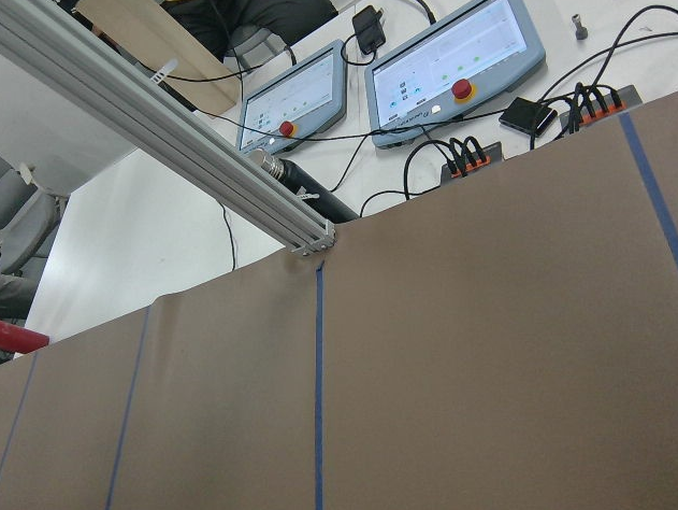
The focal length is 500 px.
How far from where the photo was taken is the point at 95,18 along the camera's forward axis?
107.7 centimetres

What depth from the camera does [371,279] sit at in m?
0.628

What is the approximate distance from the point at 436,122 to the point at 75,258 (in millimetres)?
1165

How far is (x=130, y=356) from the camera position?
0.878m

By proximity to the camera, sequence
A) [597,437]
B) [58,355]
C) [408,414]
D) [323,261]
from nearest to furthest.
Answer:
1. [597,437]
2. [408,414]
3. [323,261]
4. [58,355]

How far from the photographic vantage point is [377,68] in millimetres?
936

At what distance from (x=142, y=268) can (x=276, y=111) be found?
0.498 m

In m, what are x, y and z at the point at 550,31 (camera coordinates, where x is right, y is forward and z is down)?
(0.325, 0.762, -0.343)

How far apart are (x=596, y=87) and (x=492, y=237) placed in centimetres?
23.6

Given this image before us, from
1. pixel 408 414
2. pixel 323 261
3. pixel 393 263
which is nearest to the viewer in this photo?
pixel 408 414

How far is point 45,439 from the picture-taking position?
929 millimetres

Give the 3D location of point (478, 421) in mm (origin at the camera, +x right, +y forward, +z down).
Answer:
(134, 476, 159)

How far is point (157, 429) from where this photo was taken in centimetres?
75.0

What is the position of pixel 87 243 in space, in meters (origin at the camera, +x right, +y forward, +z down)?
(-0.737, 1.454, -0.033)

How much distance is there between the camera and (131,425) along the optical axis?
0.791 m

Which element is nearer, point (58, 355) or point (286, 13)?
point (58, 355)

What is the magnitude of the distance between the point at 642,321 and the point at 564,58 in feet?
1.501

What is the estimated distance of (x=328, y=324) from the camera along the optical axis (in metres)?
0.639

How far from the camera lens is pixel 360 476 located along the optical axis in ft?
1.719

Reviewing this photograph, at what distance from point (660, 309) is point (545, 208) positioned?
0.499 feet

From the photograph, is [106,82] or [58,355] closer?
[106,82]

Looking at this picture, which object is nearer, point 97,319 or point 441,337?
point 441,337

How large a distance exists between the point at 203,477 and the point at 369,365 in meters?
0.280
